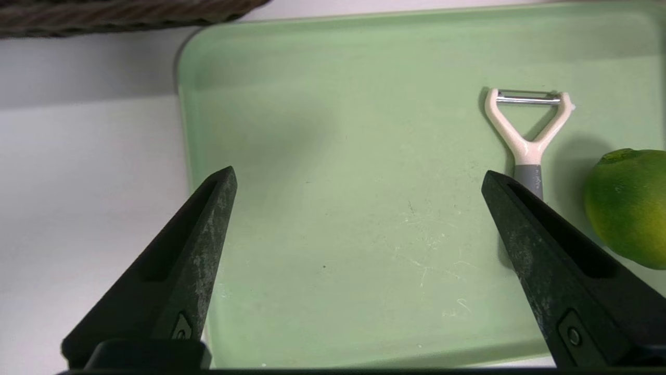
Does the camera see the spot at pixel <165, 16> at a greater distance than the spot at pixel <537, 126>?
Nope.
Find the depth of the spot at pixel <239, 324>. I need it in centimeters.
25.2 cm from the camera.
Find the distance between the spot at pixel <537, 126> and the spot at pixel <512, 161>. I need it in centimeters.
roughly 3.4 cm
How far are the spot at pixel <165, 16> and the spot at pixel <219, 147> from each other? I need it in centimeters.
9.0 cm or so.
how far between the spot at pixel <447, 141> and the spot at pixel <567, 151>
I need it in centimeters.
They're about 9.9 cm apart.
